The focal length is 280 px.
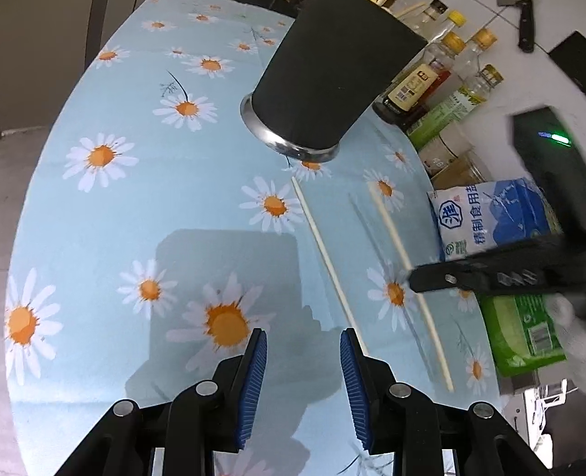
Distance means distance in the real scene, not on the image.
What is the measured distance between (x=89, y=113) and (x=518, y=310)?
1.692 feet

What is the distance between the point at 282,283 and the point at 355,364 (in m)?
0.112

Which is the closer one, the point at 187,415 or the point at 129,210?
the point at 187,415

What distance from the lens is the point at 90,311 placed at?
12.8 centimetres

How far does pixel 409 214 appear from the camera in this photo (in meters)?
0.319

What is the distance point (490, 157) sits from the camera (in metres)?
0.354

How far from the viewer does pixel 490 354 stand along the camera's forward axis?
0.277 metres

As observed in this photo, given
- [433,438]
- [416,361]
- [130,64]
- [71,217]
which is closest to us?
[433,438]

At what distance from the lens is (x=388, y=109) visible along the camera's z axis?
41.3cm

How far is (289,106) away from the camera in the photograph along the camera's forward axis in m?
0.235

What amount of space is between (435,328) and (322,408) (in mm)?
155

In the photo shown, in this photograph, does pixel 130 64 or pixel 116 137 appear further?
pixel 130 64

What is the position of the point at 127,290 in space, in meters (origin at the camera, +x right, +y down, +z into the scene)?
(-0.100, 0.028, 0.145)

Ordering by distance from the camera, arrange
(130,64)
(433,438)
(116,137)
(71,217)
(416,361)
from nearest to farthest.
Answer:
(433,438) < (71,217) < (116,137) < (416,361) < (130,64)

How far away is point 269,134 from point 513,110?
1.252ft

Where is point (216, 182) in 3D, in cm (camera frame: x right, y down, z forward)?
(-6.0, -4.4, 21.3)

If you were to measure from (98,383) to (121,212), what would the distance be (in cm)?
11.0

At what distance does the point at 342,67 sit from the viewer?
19.3cm

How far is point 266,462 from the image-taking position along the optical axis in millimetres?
128

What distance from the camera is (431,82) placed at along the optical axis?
35.8 centimetres

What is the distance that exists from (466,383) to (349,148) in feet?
1.007

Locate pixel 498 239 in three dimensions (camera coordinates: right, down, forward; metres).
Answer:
(0.265, -0.006, 0.295)

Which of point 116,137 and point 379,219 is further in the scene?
point 379,219
